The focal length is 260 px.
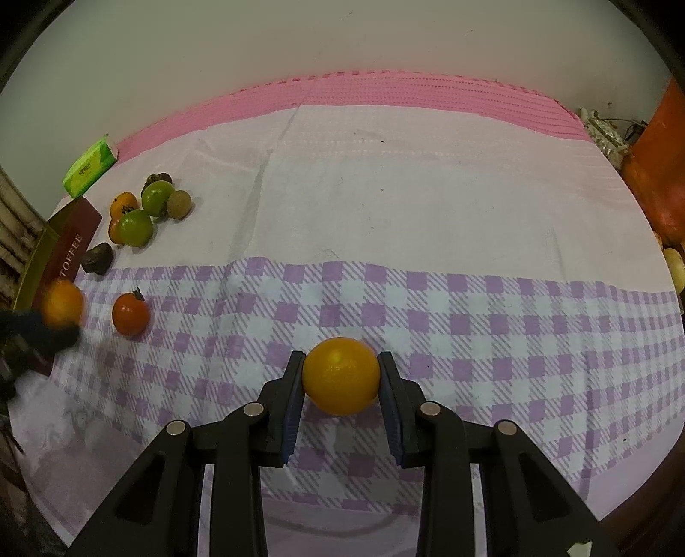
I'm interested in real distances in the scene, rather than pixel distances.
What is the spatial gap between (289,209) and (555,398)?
0.218m

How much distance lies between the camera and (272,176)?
0.203 meters

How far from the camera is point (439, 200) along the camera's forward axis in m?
0.178

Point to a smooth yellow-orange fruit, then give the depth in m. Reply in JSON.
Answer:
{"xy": [341, 375], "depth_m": 0.095}

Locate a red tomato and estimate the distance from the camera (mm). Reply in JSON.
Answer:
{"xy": [130, 313], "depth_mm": 139}

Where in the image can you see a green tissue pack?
[88, 171]

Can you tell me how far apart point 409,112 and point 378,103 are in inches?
1.70

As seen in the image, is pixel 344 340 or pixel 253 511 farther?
pixel 344 340

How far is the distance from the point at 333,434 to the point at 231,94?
20.40 inches

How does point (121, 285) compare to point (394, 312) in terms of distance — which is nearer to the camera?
point (394, 312)

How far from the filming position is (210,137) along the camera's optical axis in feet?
0.881

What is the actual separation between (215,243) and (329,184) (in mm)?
98

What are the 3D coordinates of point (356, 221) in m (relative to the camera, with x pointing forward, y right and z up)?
(0.173, 0.011, 0.047)

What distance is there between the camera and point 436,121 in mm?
228

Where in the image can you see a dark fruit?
[98, 259]

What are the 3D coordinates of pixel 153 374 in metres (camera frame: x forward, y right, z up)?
(0.140, -0.127, -0.057)

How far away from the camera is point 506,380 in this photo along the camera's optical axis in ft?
0.389

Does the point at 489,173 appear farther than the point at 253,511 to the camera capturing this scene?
Yes

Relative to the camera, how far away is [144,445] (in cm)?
11.7

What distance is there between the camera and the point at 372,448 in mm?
113

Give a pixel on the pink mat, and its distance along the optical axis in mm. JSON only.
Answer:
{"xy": [385, 89], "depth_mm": 274}

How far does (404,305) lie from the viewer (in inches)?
5.71
